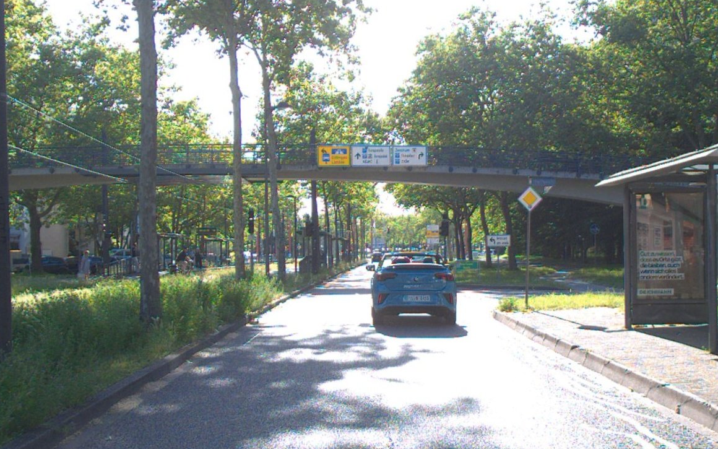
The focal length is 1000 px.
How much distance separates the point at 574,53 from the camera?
218ft

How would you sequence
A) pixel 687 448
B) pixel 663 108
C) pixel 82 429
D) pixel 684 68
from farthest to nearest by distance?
pixel 663 108, pixel 684 68, pixel 82 429, pixel 687 448

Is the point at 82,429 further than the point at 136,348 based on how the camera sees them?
No

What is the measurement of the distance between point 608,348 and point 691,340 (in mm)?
1409

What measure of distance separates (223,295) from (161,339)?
8.14 m

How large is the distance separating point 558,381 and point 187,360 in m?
5.14

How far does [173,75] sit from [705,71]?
106 ft

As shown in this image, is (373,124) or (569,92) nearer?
(569,92)

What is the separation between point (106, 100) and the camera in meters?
62.7

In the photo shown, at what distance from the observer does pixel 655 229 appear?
55.3ft

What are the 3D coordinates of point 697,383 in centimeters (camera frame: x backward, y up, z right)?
(-1012, -154, 346)

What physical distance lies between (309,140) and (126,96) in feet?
37.6

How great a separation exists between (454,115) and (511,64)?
23.1ft

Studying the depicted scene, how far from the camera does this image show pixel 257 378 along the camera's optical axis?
39.2 feet

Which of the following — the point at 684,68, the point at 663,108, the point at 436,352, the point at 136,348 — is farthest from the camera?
the point at 663,108

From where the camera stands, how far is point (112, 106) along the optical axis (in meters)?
64.8

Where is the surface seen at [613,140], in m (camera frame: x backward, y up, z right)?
(-70.39, 5.66, 17.92)

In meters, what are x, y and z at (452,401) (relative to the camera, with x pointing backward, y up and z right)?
(-10.21, -1.73, 0.96)

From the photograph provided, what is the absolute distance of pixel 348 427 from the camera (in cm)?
857

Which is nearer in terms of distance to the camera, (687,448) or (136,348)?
(687,448)

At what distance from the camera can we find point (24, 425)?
7.81 meters

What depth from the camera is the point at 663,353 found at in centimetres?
1274

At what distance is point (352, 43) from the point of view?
3915cm
